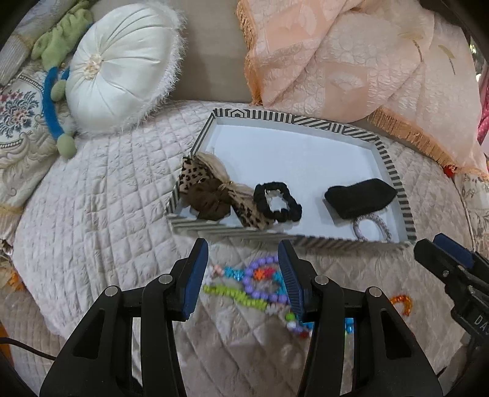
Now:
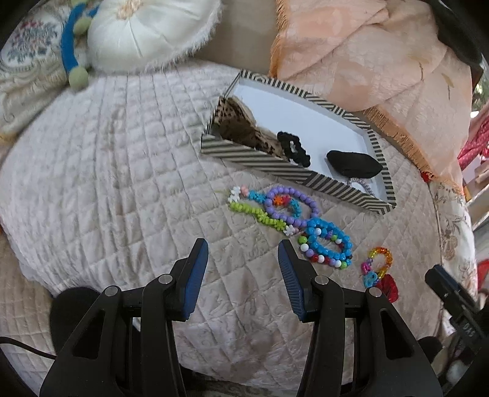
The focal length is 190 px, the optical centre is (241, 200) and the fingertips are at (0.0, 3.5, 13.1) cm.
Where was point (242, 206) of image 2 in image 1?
[214, 289]
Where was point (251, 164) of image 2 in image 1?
[226, 234]
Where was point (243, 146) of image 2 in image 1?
[209, 221]
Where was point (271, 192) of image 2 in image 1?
[250, 267]
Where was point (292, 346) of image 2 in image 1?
out of view
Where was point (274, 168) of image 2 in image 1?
[253, 236]
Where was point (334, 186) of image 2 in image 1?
[331, 242]
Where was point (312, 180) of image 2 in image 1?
[302, 241]
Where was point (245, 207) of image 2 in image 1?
[218, 290]
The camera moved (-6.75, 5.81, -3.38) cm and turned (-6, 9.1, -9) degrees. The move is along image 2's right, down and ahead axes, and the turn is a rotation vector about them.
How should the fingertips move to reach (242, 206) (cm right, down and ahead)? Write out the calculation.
Match in image 1: (214, 289)
Lens distortion: small
Without the rotation = (214, 289) rotated by (6, -9.1, 9) degrees = (172, 261)
Parallax in x = 172 - 242 = -70 px
Pixels from centre = 172 - 241 = -69 px
Depth = (focal length · move right - pixels from centre · move ahead) / parallax = (190 · (-6.75) - (-69) · (-3.38)) / (-70) = (-1282.5 - 233.22) / (-70) = -1515.72 / (-70) = 21.7 cm
Right of the camera = (x - centre x) · depth / focal length = (242 - 241) · 21.7 / 190 = 0.1 cm
Down from the camera = (y - centre y) · depth / focal length = (206 - 200) · 21.7 / 190 = 0.7 cm
Offset = (right, down, depth) - fingertips = (0.1, 0.7, 21.7) - (0.0, 3.5, 13.1) = (0.1, -2.8, 8.6) cm
Would the fingertips close on that exact spot? no
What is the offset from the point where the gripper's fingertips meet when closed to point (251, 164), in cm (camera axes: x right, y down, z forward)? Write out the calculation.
Match in image 1: (226, 234)
Lens distortion: small
Without the rotation = (226, 234) rotated by (6, -9.1, 9) degrees = (192, 209)
Parallax in x = 192 - 251 = -59 px
Pixels from centre = 192 - 241 = -49 px
Depth = (focal length · move right - pixels from centre · move ahead) / parallax = (190 · (-6.75) - (-49) · (-3.38)) / (-59) = (-1282.5 - 165.62) / (-59) = -1448.12 / (-59) = 24.5 cm
Right of the camera ≈ 1.2 cm
Down from the camera ≈ -4.8 cm
Offset = (right, down, depth) - fingertips = (1.2, -4.8, 24.5) - (0.0, 3.5, 13.1) = (1.2, -8.3, 11.4) cm
Would the fingertips close on that exact spot? no
